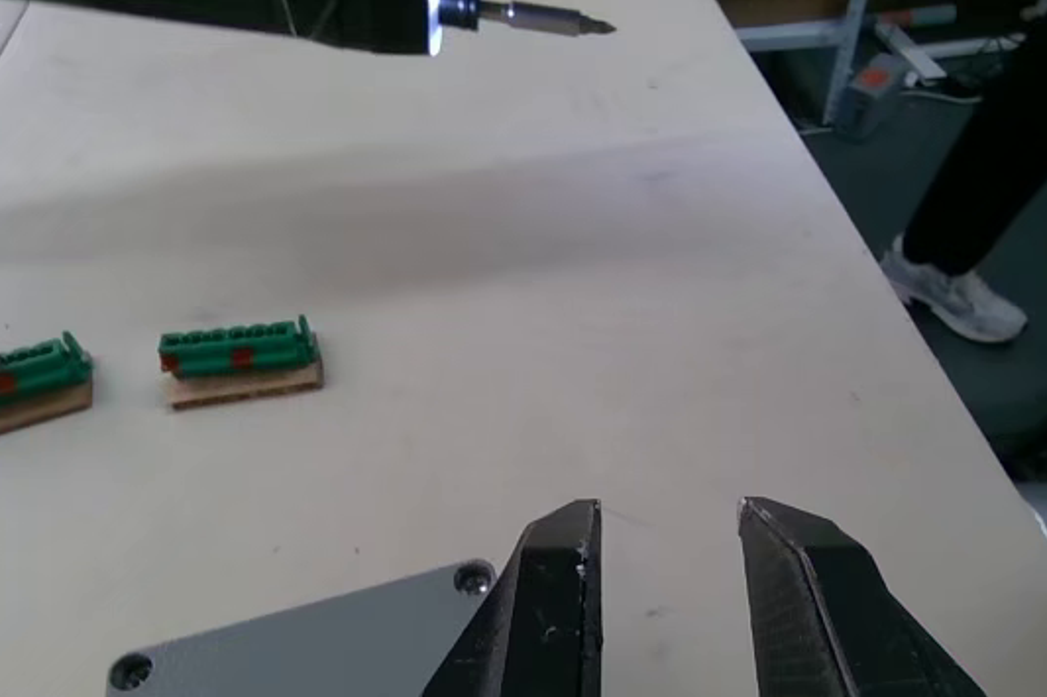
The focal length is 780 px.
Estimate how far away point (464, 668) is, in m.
0.07
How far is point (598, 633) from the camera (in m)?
0.07
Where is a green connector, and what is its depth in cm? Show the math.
Pixel: (270, 346)
Edges: (162, 359), (316, 340)
Size in pixels = √((316 - 162)² + (359 - 340)²) = 155 px
Real size ≈ 4.9 cm
Distance from the camera = focal length × real size / size in pixels = 780 × 4.9 / 155 = 24.7 cm
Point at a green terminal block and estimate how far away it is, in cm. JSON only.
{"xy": [12, 375], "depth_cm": 24.4}
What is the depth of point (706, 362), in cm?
27.7
